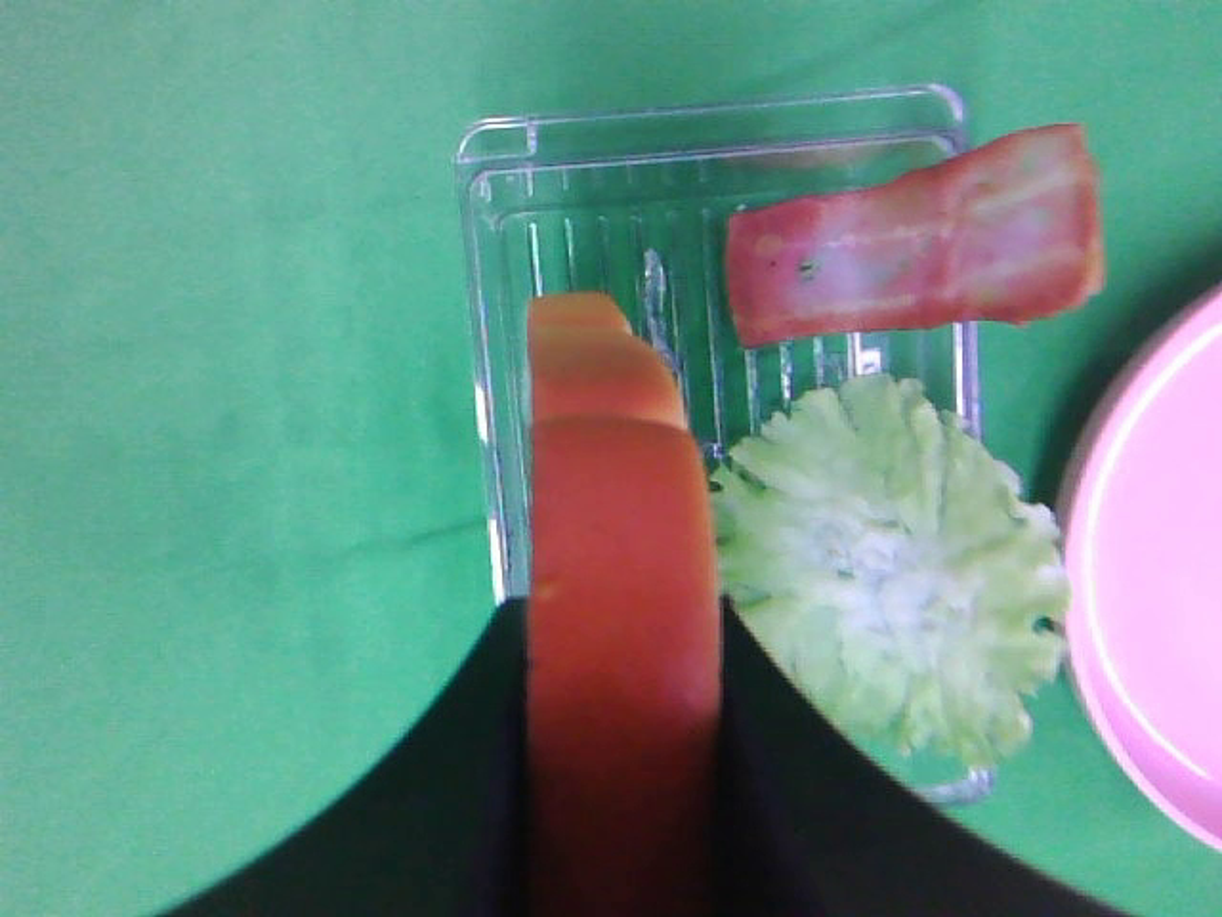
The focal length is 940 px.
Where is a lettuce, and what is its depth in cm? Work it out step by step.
Position in the image: (892, 572)
Edge pixels: (760, 435), (1022, 697)
Apparent size = √((1022 - 760)² + (697 - 435)²) = 371 px
True size ≈ 10.3 cm
Depth = focal length · true size / apparent size = 940 · 10.3 / 371 = 26.1 cm
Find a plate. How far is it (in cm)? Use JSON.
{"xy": [1142, 495], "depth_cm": 29.2}
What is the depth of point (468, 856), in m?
0.068
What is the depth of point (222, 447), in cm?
29.1
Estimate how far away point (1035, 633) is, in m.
0.243
